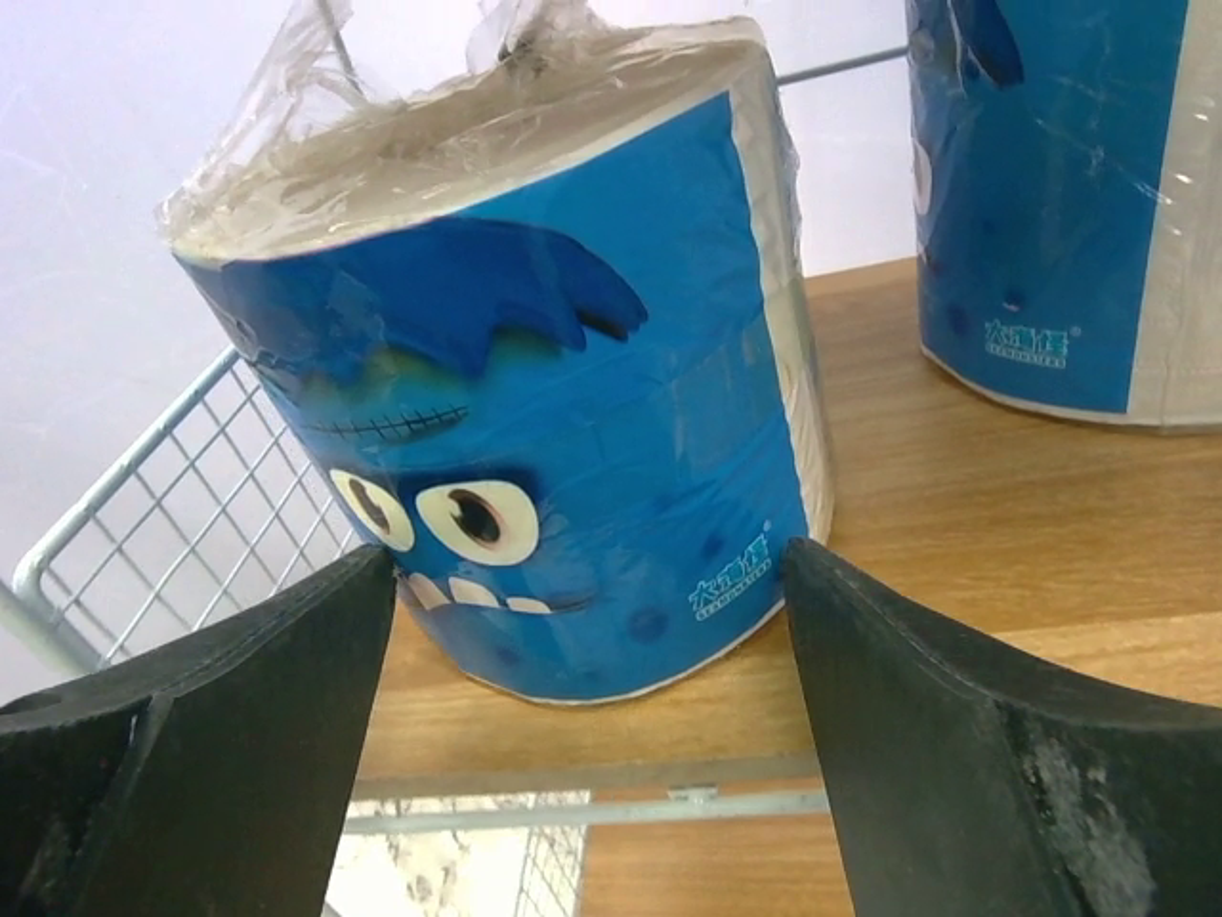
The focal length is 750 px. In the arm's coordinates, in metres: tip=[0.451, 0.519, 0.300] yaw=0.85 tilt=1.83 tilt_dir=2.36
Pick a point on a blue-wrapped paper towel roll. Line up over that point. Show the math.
Blue-wrapped paper towel roll: at (510, 291)
Where the gripper would land: (585, 561)
Error right in the image ≈ 0.007 m, after correcting for the viewing angle (in raw pixels, the point is left of the landing spot)
Error up in the image ≈ -0.014 m, after correcting for the viewing angle (in raw pixels, the point is above the landing spot)
Image right, in the arm's axes = (cos(yaw), sin(yaw)) = (cos(0.85), sin(0.85)) = (0.660, 0.751)
Image up, in the arm's axes = (-sin(yaw), cos(yaw)) = (-0.751, 0.660)
Move = error right × image right + error up × image up = 0.007 × (0.660, 0.751) + (-0.014) × (-0.751, 0.660) = (0.015, -0.004) m
Goal = tip + move = (0.451, 0.519) + (0.015, -0.004) = (0.466, 0.515) m
Length of the move = √(0.015² + (-0.004)²) = 0.016 m
Lined up already (within 0.02 m)? 0.016 < 0.02, so yes
